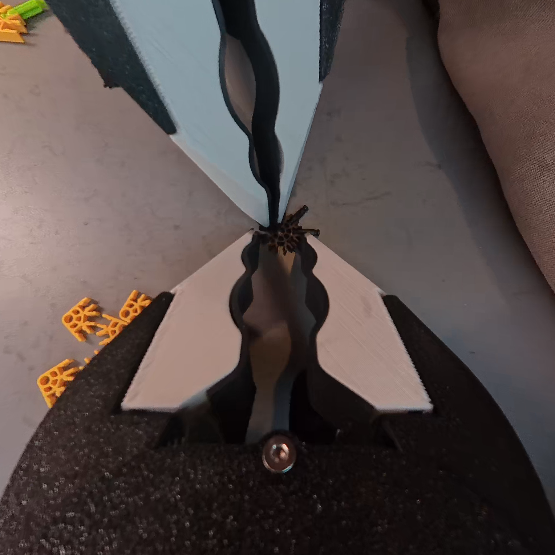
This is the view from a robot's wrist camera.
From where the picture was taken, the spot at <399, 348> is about 8 centimeters away.
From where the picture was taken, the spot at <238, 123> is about 10 centimeters away.
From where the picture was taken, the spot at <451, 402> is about 6 centimeters away.
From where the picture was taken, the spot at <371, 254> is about 16 centimeters away.
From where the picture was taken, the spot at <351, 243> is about 16 centimeters away.
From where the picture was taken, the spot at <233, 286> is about 10 centimeters away.
